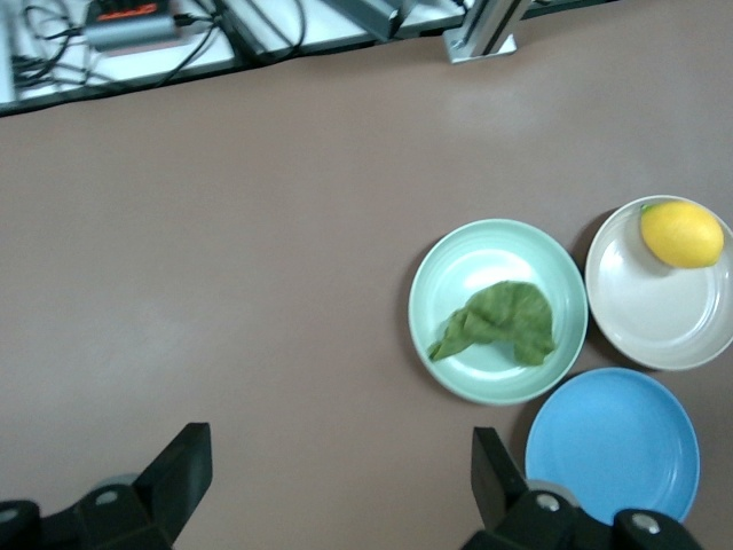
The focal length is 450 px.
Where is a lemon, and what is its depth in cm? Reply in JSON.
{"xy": [682, 233], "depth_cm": 46.7}
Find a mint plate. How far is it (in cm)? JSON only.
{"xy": [458, 276], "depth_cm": 49.5}
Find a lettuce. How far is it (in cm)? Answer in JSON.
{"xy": [498, 323], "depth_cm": 48.3}
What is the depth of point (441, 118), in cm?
51.6
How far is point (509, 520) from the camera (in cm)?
9.9
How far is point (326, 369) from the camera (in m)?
0.480
